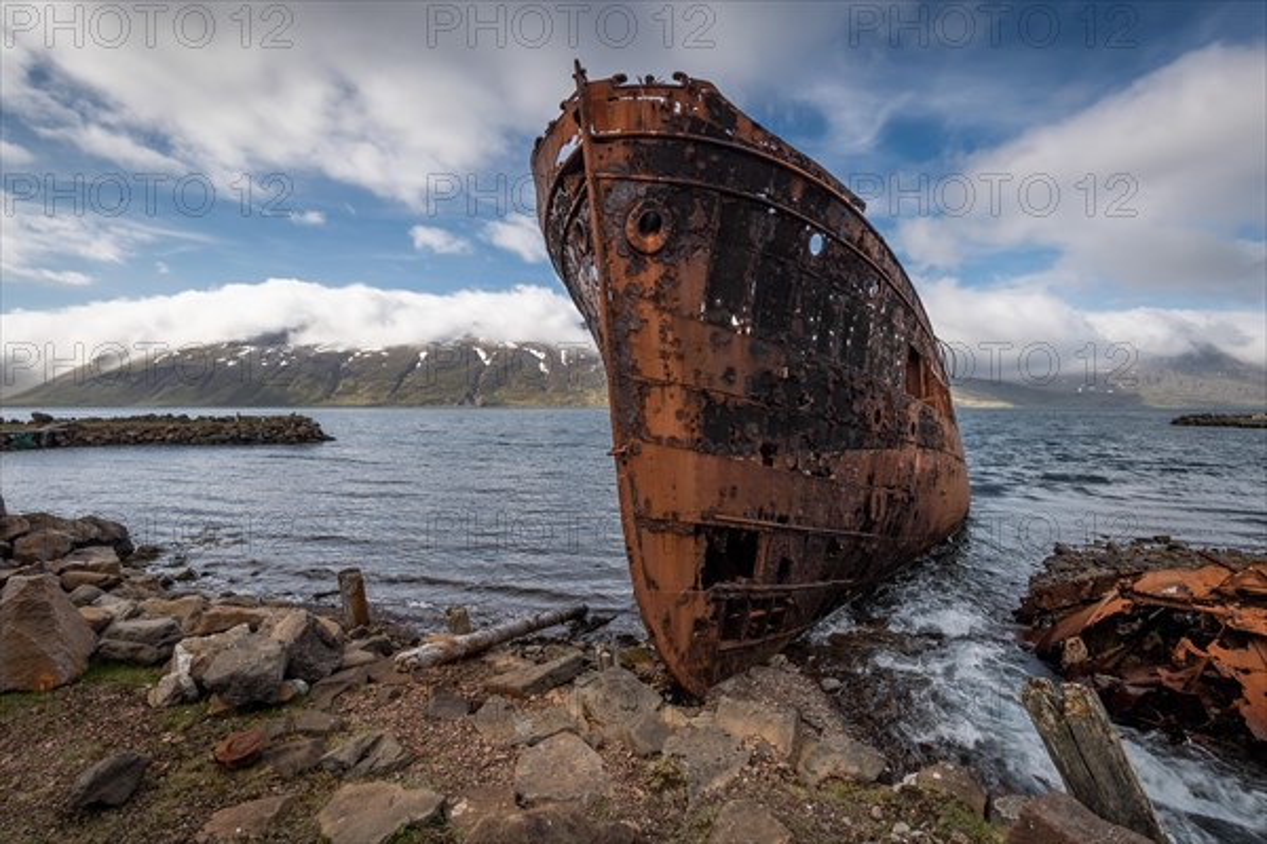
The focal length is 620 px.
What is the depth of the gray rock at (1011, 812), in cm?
491.4
